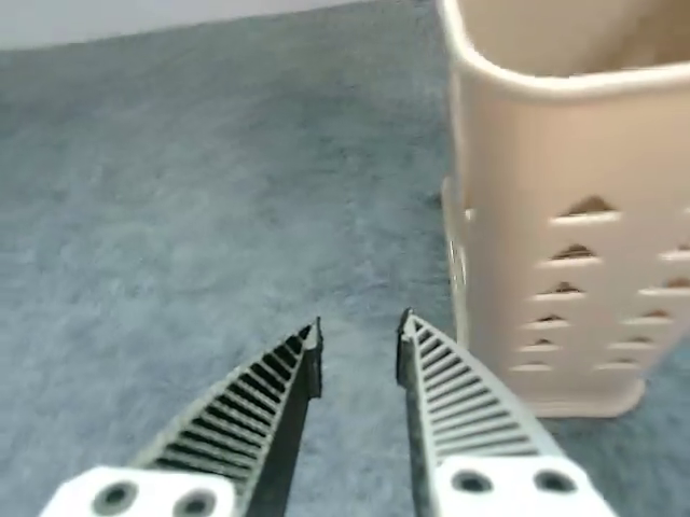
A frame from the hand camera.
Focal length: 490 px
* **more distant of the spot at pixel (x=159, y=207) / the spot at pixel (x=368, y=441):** the spot at pixel (x=159, y=207)
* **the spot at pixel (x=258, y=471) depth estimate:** 8.3 cm
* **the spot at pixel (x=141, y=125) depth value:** 38.0 cm
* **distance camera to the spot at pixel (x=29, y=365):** 26.2 cm
